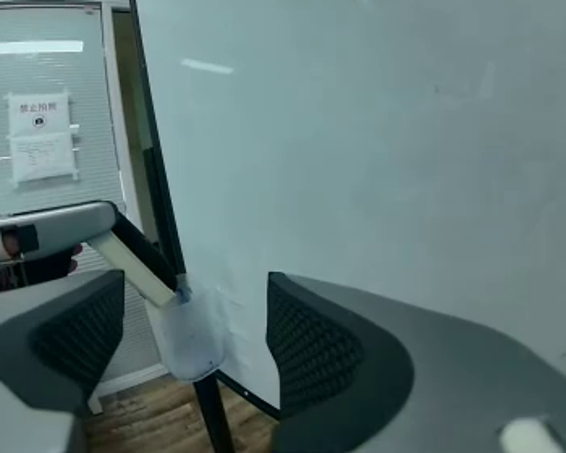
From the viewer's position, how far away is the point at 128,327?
113.8 cm

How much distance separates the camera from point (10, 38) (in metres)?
0.467

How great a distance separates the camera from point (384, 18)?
0.098 m

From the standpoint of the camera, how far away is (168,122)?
0.783ft

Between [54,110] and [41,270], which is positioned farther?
[54,110]

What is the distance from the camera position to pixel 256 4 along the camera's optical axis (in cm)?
12.9

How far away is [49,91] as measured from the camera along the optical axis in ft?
2.303

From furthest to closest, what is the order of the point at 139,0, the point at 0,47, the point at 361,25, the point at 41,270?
the point at 0,47
the point at 139,0
the point at 41,270
the point at 361,25

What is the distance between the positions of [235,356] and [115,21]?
5.672 ft

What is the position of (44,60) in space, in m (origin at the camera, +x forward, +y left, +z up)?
(0.644, 1.171, 0.807)

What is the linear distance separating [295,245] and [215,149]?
107 millimetres

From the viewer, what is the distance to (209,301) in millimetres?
249

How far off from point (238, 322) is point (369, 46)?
0.255 metres

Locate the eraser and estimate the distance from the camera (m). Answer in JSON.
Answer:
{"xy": [136, 279], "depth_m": 0.185}

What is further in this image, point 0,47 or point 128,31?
point 128,31

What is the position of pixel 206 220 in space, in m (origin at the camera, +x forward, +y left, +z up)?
(0.244, 0.077, 0.004)

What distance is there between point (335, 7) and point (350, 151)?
0.082m

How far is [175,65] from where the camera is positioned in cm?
20.2
